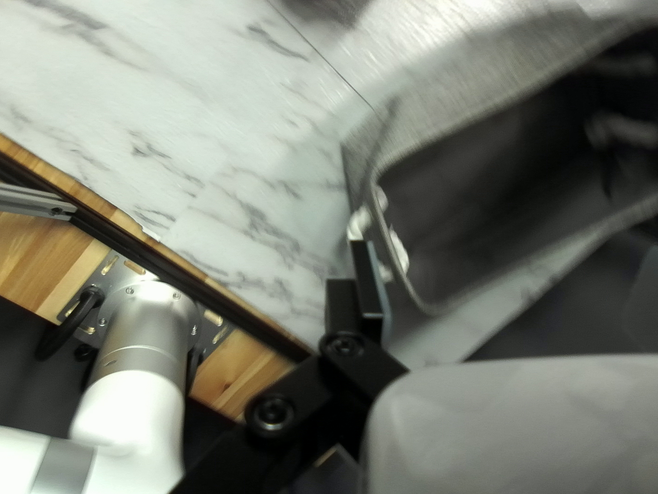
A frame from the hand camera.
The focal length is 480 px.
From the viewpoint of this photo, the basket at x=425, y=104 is 46.8 cm away.
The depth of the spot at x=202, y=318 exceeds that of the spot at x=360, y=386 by 52.0 cm.
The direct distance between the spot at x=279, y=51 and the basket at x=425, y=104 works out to 16.0 cm.
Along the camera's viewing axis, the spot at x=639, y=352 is 59.7 cm out.
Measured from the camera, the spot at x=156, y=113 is 49.4 cm away.
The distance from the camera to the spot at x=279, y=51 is 49.6 cm.
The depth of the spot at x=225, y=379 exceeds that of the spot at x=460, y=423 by 59.8 cm.
